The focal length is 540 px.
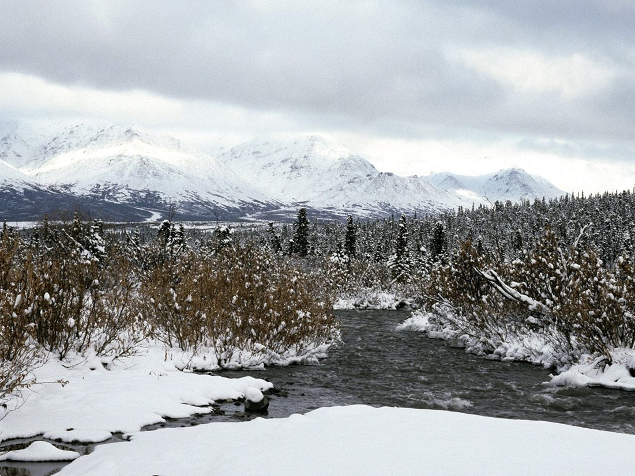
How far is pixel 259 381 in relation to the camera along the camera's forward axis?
14.0 metres

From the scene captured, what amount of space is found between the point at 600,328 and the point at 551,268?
4.75m

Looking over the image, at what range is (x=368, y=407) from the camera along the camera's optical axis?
35.0 ft

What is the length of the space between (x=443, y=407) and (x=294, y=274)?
15.6m

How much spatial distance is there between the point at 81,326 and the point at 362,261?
1896 inches

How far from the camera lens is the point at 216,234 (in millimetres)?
76452

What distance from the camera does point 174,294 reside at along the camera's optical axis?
718 inches

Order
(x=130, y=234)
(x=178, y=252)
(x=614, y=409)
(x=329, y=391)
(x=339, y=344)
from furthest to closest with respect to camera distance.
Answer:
1. (x=130, y=234)
2. (x=178, y=252)
3. (x=339, y=344)
4. (x=329, y=391)
5. (x=614, y=409)

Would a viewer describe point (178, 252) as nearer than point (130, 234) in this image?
Yes

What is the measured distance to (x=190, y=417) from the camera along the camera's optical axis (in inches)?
437

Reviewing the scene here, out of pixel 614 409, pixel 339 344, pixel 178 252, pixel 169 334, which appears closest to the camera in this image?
pixel 614 409

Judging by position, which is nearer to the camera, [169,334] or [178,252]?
[169,334]

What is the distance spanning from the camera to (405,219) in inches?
3005

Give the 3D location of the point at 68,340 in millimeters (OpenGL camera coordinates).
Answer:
(-6055, -2500, -13781)

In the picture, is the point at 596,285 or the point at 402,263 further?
the point at 402,263

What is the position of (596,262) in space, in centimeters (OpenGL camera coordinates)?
(985, -87, -1864)

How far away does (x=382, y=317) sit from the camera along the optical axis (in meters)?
42.5

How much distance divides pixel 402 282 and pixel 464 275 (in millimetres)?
38686

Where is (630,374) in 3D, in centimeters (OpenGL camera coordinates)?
(904, -394, -1523)

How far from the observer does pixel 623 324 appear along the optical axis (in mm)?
16142

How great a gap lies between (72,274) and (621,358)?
15663mm

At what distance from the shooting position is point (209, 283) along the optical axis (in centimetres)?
2010

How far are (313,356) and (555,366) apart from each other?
8576 millimetres
